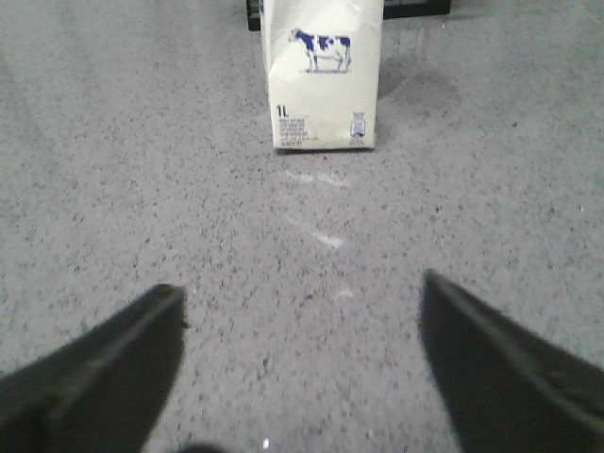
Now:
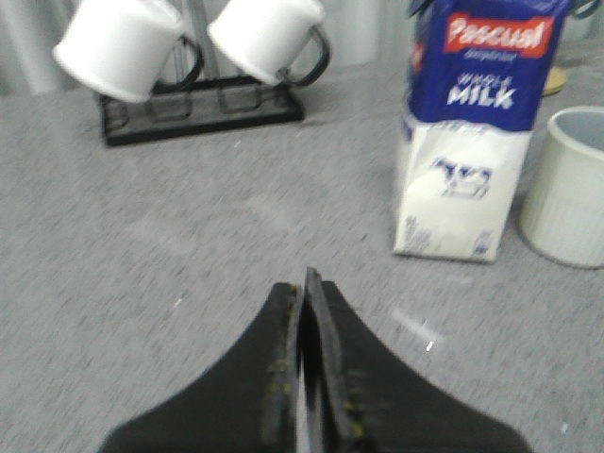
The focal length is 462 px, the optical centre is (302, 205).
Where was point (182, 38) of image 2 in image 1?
out of view
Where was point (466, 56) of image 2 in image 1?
out of view
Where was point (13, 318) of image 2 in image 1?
[177, 160]
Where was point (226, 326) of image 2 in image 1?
[370, 185]
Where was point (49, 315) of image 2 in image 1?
[208, 161]
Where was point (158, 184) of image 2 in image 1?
hidden
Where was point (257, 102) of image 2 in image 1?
out of view
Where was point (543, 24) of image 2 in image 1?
out of view
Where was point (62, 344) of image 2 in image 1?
[221, 183]
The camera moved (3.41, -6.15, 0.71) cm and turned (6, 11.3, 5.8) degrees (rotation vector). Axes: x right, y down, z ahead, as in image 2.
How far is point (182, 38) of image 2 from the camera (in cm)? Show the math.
Match in image 1: out of view, so can't triangulate
Depth by eye ≈ 46.5 cm
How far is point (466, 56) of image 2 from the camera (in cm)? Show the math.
Match in image 1: out of view, so can't triangulate
Depth by eye ≈ 26.7 cm
